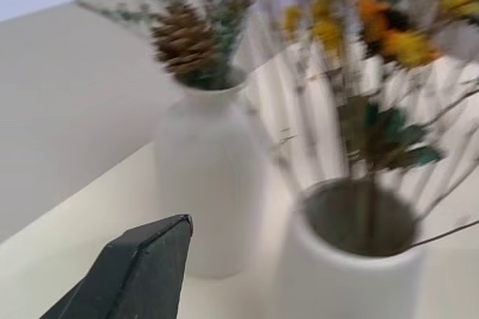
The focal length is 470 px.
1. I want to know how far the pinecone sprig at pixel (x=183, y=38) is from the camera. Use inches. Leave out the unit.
10.2
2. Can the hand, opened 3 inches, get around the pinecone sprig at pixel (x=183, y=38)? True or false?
true
